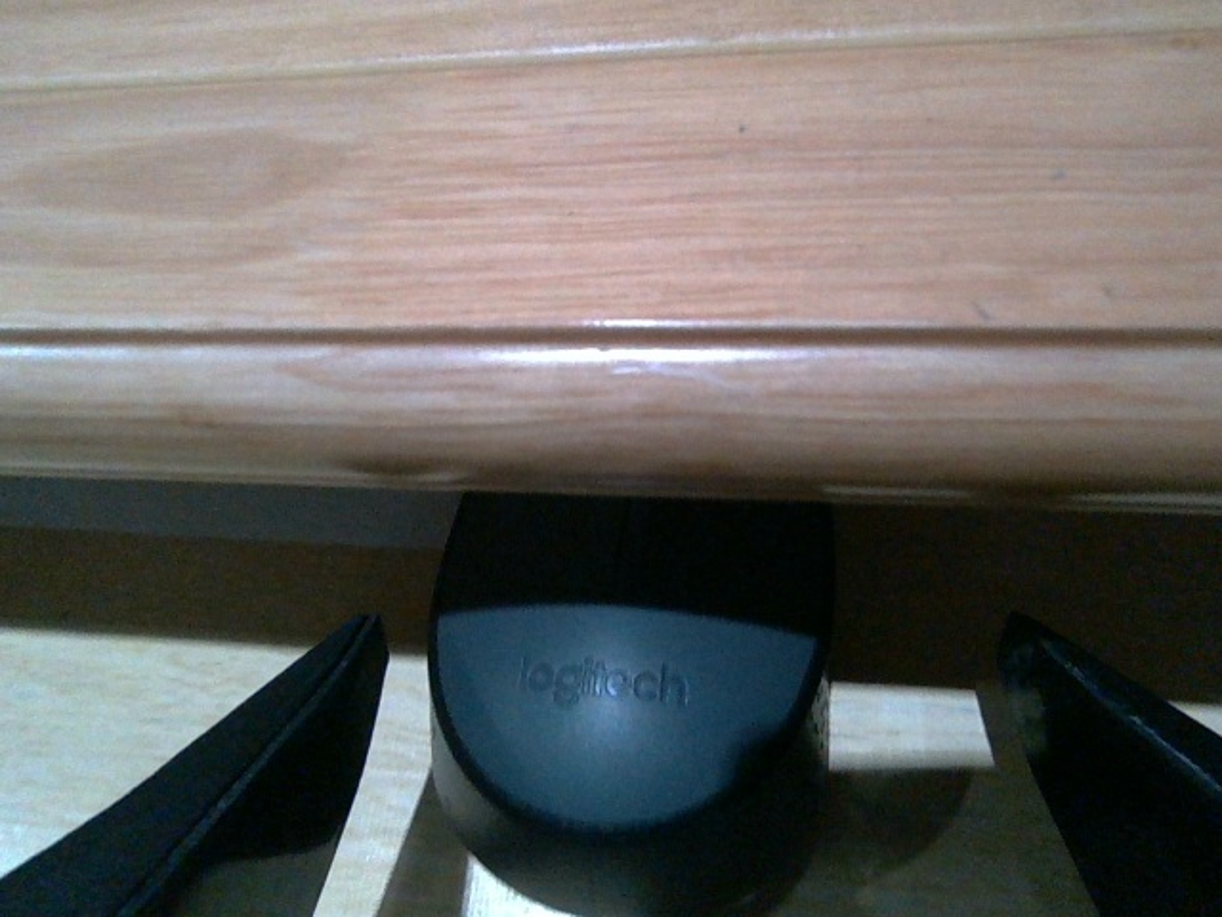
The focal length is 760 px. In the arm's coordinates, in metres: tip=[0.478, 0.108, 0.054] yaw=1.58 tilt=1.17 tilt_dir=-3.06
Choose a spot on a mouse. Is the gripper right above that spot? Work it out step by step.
Mouse: at (629, 705)
Spot straight below the gripper: (671, 638)
Error right in the image ≈ -0.005 m
Error up in the image ≈ -0.010 m
Image right, in the arm's axes = (cos(yaw), sin(yaw)) = (cos(1.58), sin(1.58)) = (-0.009, 1.000)
Image up, in the arm's axes = (-sin(yaw), cos(yaw)) = (-1.000, -0.009)
Move = error right * image right + error up * image up = -0.005 * (-0.009, 1.000) + (-0.010) * (-1.000, -0.009) = (0.010, -0.005) m
New position = tip + move = (0.478, 0.108) + (0.010, -0.005) = (0.488, 0.103) m
Distance to move = sqrt(0.010^2 + (-0.005)^2) = 0.011 m
Lined up (within 0.02 m)? 0.011 < 0.02, so yes
